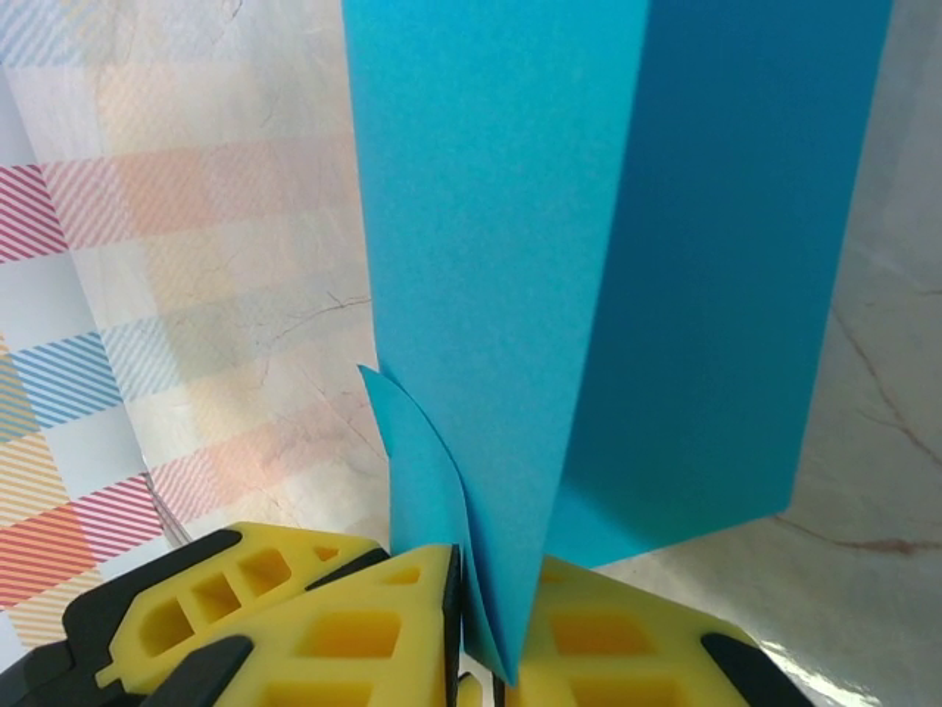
**Do you need to move left to be aligned with the paper located at 633,374?**
no

**What's the depth of the paper located at 633,374 in this frame, in centimetres? No need to be exact.**
8 cm

